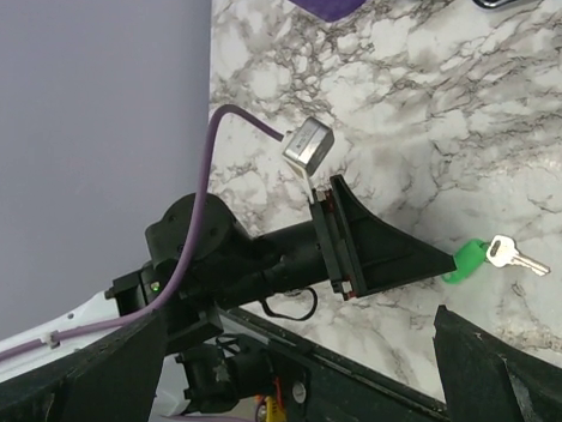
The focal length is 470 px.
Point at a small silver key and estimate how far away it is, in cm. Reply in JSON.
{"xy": [502, 253], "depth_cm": 39.5}
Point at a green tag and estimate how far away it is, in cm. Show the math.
Location: (471, 255)
Opposite edges: (446, 281), (485, 242)
Apparent size = √((485 - 446)² + (281 - 242)²) = 55 px
Real size ≈ 4.9 cm
Depth = focal length × real size / apparent size = 470 × 4.9 / 55 = 41.9 cm
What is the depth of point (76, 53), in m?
0.76
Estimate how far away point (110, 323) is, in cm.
38.6
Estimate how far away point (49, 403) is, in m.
0.08
